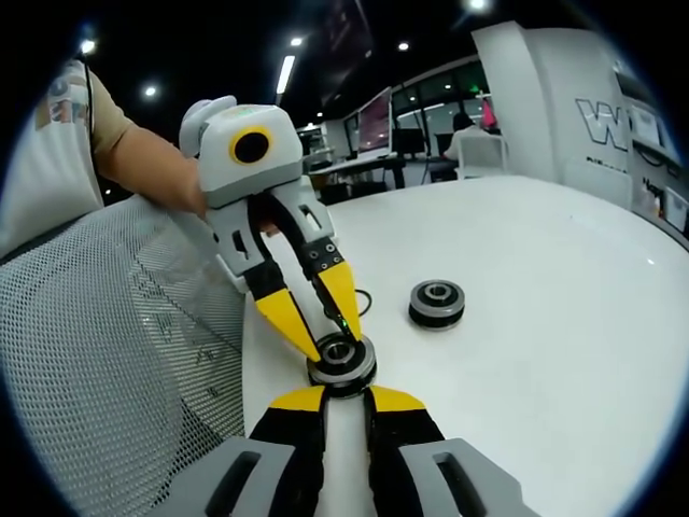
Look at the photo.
How far back is the spot at pixel (443, 170) relative to the spot at pixel (324, 282), as seen by the camera?
[A] 162 cm
[B] 291 cm
A
Depth-wise, which is further back, the spot at pixel (476, 295) or the spot at pixel (231, 150)?
[A] the spot at pixel (231, 150)
[B] the spot at pixel (476, 295)
B
How far back from the lens is the spot at pixel (437, 404)?
[A] 6 cm
[B] 3 cm
[C] 10 cm
C
I'm trying to figure out if the spot at pixel (525, 184) or the spot at pixel (361, 437) is closer to the camera. Which?
[A] the spot at pixel (525, 184)
[B] the spot at pixel (361, 437)
B
Q: distance between the spot at pixel (324, 282) and the spot at pixel (443, 170)?
[A] 206 cm
[B] 121 cm
A
